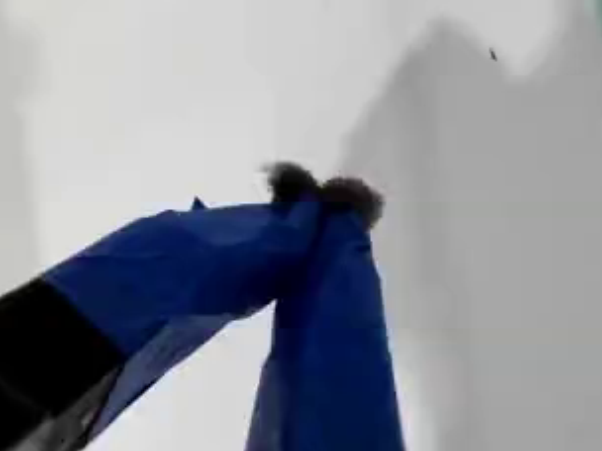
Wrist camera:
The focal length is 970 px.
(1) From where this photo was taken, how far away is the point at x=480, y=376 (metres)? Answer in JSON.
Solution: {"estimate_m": 0.220}
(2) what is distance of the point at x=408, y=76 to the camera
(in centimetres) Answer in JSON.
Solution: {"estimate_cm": 21.9}
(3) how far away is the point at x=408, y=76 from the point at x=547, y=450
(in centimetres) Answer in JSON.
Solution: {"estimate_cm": 8.9}
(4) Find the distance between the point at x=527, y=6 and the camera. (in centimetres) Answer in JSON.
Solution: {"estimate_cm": 20.6}
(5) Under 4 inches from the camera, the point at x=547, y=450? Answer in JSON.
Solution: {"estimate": false}
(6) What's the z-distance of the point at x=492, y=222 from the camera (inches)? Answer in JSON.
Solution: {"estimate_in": 8.4}
